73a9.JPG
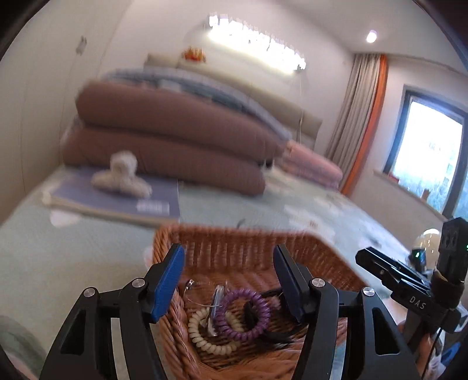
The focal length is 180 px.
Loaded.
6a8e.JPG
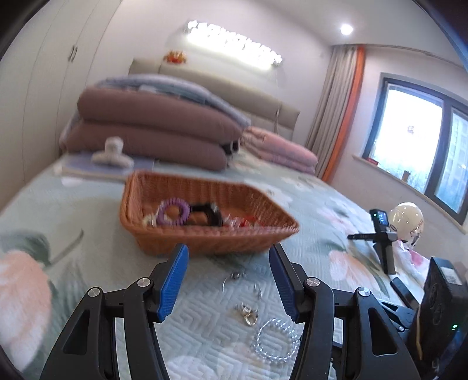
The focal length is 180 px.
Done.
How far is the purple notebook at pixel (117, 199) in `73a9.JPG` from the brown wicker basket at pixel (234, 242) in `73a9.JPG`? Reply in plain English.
Going straight from the purple notebook at pixel (117, 199) in `73a9.JPG` to the brown wicker basket at pixel (234, 242) in `73a9.JPG` covers 23 cm.
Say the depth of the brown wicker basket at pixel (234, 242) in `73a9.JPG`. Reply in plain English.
Measured from the camera, the brown wicker basket at pixel (234, 242) in `73a9.JPG` is 24 cm away.
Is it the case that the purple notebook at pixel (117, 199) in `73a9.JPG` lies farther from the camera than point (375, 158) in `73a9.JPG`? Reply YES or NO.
NO
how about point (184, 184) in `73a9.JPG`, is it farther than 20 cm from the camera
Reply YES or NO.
YES
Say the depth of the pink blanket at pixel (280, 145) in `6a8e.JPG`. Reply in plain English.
The range from the camera to the pink blanket at pixel (280, 145) in `6a8e.JPG` is 133 cm.
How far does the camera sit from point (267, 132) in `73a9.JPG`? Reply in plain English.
The distance from the camera to point (267, 132) in `73a9.JPG` comes out to 53 cm.
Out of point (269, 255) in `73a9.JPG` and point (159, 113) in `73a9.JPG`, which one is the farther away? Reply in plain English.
Of point (269, 255) in `73a9.JPG` and point (159, 113) in `73a9.JPG`, the more distant from the viewpoint is point (159, 113) in `73a9.JPG`.
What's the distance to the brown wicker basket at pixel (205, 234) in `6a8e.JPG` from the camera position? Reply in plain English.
The distance from the camera to the brown wicker basket at pixel (205, 234) in `6a8e.JPG` comes out to 21 cm.
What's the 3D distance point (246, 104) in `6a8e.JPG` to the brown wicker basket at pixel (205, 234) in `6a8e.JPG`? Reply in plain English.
The brown wicker basket at pixel (205, 234) in `6a8e.JPG` lies at a distance from point (246, 104) in `6a8e.JPG` of about 176 cm.
